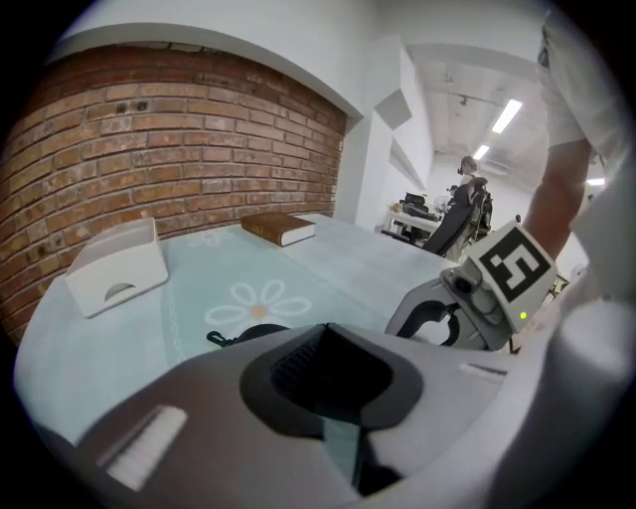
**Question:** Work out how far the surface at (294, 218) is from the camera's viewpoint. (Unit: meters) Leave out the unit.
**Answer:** 0.523

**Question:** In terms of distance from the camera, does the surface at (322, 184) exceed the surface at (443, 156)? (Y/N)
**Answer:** N

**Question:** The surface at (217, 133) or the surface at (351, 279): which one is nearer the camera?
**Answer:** surface at (351, 279)

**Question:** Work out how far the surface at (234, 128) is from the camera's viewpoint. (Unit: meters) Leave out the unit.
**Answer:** 0.418

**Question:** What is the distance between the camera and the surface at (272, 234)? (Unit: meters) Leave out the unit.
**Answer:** 0.407

